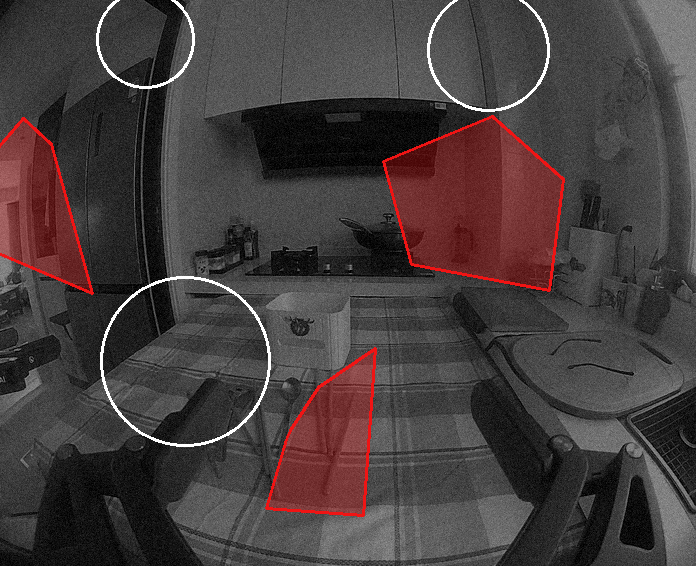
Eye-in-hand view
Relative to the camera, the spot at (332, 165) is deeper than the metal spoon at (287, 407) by 92.9 cm.
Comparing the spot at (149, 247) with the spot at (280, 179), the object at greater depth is the spot at (280, 179).
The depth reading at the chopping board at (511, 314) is 63.1 cm.
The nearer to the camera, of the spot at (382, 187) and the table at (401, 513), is the table at (401, 513).
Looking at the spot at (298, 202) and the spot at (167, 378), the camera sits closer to the spot at (167, 378).
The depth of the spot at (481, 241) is 122.9 cm.
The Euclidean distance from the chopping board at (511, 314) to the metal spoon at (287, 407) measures 54.4 cm.
